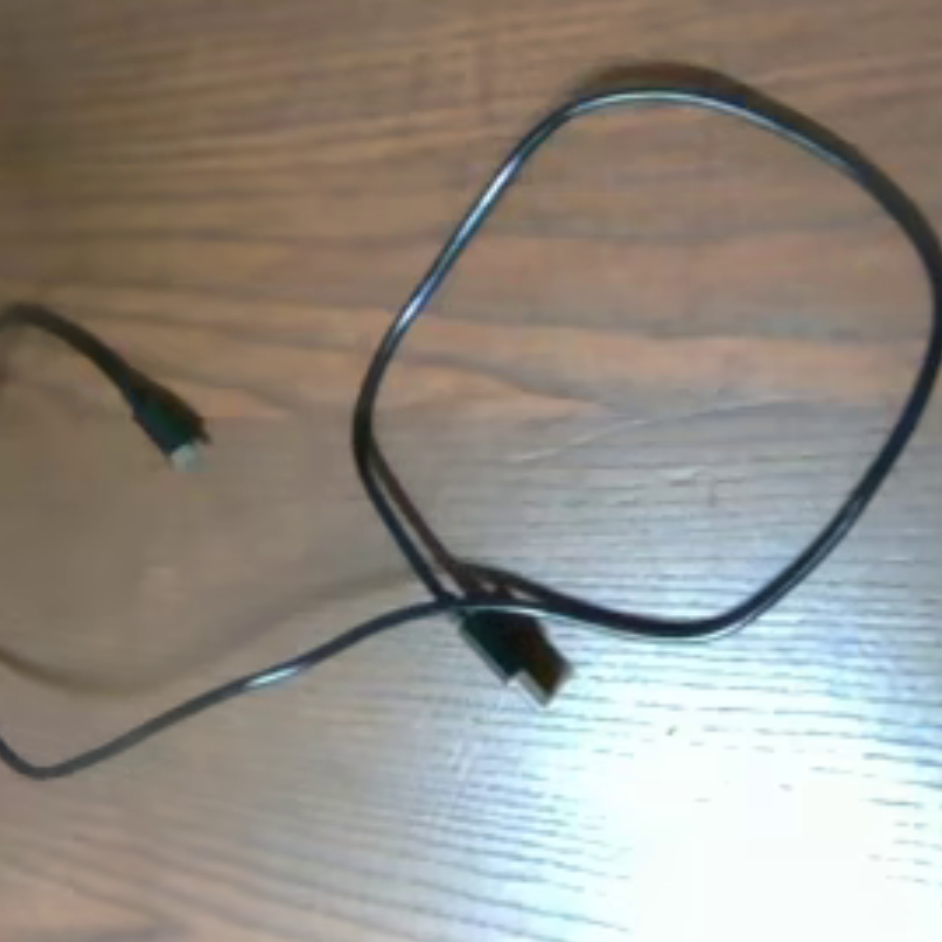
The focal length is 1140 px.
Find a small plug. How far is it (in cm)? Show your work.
Position in the image: (509, 639)
Edge pixels: (487, 613), (554, 693)
Size in pixels = sqrt((554 - 487)^2 + (693 - 613)^2) = 104 px
Actual size: about 3.0 cm
Depth = focal length * actual size / size in pixels = 1140 * 3.0 / 104 = 32.9 cm
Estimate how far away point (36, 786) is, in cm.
42.0
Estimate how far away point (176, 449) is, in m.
0.374
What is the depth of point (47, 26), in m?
0.390
